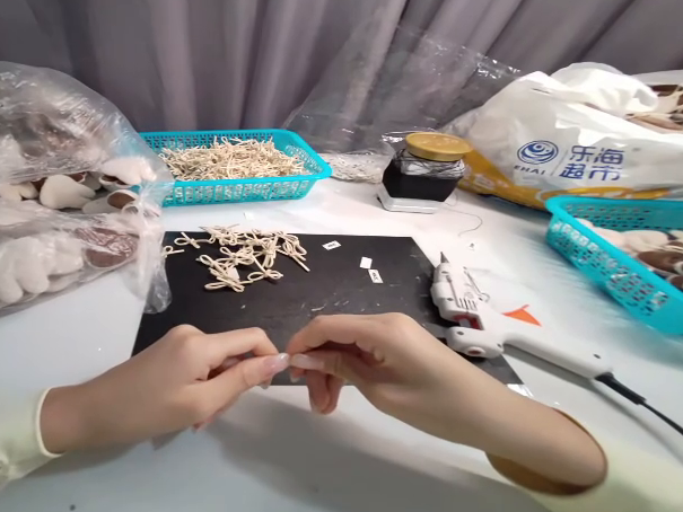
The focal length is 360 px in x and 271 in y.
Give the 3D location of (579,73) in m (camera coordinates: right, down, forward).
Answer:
(0.241, -0.253, 0.418)

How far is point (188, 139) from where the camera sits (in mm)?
518

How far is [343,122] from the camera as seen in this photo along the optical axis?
0.59 metres

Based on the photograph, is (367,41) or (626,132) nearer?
(626,132)

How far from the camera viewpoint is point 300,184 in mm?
468

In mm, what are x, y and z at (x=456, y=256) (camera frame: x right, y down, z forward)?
(123, -4, 474)

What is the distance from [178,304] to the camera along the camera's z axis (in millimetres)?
323

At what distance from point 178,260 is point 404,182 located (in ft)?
1.03

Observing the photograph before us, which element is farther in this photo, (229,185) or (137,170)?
(229,185)

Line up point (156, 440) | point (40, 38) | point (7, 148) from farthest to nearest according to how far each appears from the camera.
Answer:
point (40, 38), point (7, 148), point (156, 440)

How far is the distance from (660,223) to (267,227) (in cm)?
48.3

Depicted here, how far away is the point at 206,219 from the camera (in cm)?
41.7

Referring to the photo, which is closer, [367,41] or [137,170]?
[137,170]

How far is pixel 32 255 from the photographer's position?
245 mm

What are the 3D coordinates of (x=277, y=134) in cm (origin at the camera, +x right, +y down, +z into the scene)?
(-9.8, -26.6, 56.4)

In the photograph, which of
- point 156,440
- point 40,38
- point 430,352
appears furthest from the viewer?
point 40,38

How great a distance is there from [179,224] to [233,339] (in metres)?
0.25

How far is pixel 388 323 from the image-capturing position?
22.4 cm

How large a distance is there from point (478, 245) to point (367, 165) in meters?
0.23

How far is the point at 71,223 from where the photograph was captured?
0.928ft

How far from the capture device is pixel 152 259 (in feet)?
1.06

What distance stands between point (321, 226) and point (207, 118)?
0.34 m

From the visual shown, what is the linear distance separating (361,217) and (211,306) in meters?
0.25
